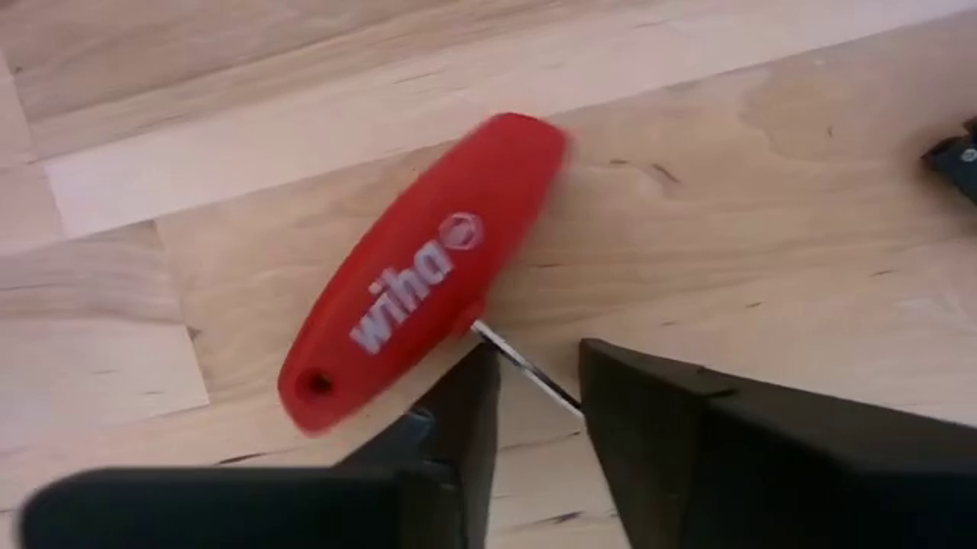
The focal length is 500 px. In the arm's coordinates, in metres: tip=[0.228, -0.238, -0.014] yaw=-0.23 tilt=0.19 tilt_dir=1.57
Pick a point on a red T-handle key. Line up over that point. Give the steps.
Red T-handle key: at (402, 298)
Where the gripper would land: (538, 365)
Offset right in the picture ≈ -0.026 m
Offset up in the picture ≈ 0.019 m
Picture right, in the arm's axes = (cos(yaw), sin(yaw)) = (cos(-0.23), sin(-0.23)) = (0.974, -0.228)
Picture up, in the arm's axes = (-sin(yaw), cos(yaw)) = (0.228, 0.974)
Move = offset right × picture right + offset up × picture up = -0.026 × (0.974, -0.228) + 0.019 × (0.228, 0.974) = (-0.021, 0.024) m
New position = tip + move = (0.228, -0.238) + (-0.021, 0.024) = (0.207, -0.214) m
Length of the move = √((-0.021)² + 0.024²) = 0.032 m
Lined up already (within 0.02 m)? 0.032 ≥ 0.02, so no
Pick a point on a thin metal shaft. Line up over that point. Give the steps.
Thin metal shaft: at (480, 328)
Where the gripper would land: (538, 365)
Offset right in the picture ≈ -0.012 m
Offset up in the picture ≈ 0.008 m
Picture right, in the arm's axes = (cos(yaw), sin(yaw)) = (cos(-0.23), sin(-0.23)) = (0.974, -0.228)
Picture up, in the arm's axes = (-sin(yaw), cos(yaw)) = (0.228, 0.974)
Move = offset right × picture right + offset up × picture up = -0.012 × (0.974, -0.228) + 0.008 × (0.228, 0.974) = (-0.010, 0.011) m
New position = tip + move = (0.228, -0.238) + (-0.010, 0.011) = (0.218, -0.227) m
Length of the move = √((-0.010)² + 0.011²) = 0.015 m
Lined up already (within 0.02 m)? 0.015 < 0.02, so yes
